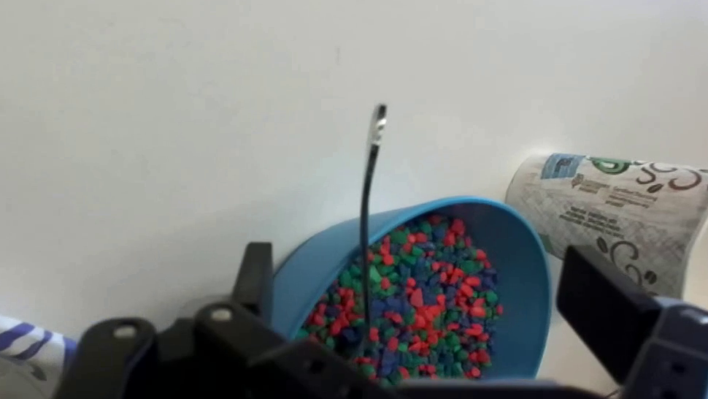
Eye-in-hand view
Query: What's the depth to point (555, 114), in millimeters?
Result: 360 mm
Query: What's the depth to point (417, 8), in millimeters?
Result: 267 mm
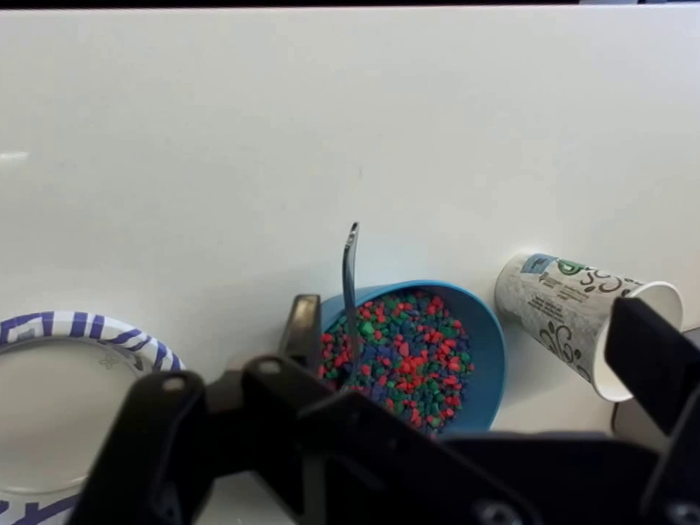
Query: What's the depth to point (475, 96), in millimeters?
Result: 370 mm
Query: What's the depth to point (577, 61), in millimeters?
Result: 398 mm
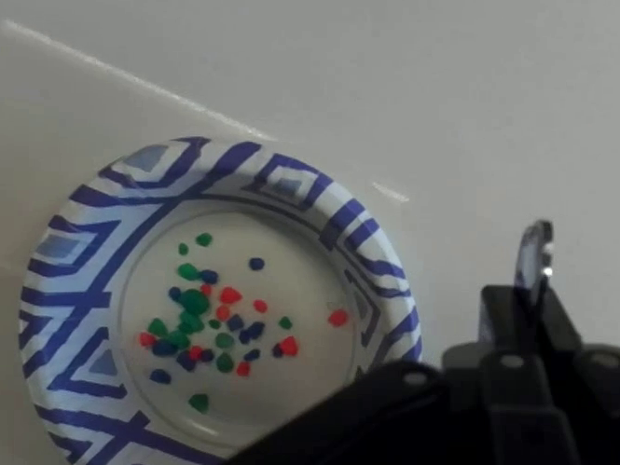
Query: What's the depth to point (231, 87), in millimeters?
Result: 278 mm
Query: What's the depth to point (194, 281), in millimeters?
Result: 284 mm
